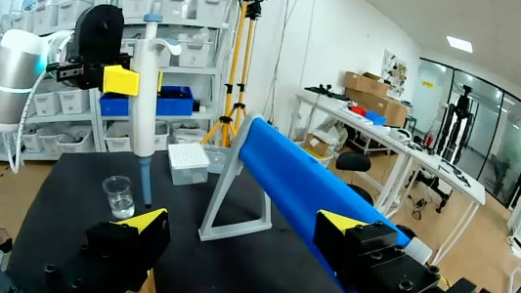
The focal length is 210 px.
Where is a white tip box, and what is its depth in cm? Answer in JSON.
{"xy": [188, 162], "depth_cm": 55.0}
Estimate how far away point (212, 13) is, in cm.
151.2
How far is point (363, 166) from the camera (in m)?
1.342
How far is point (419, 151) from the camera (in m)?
1.224
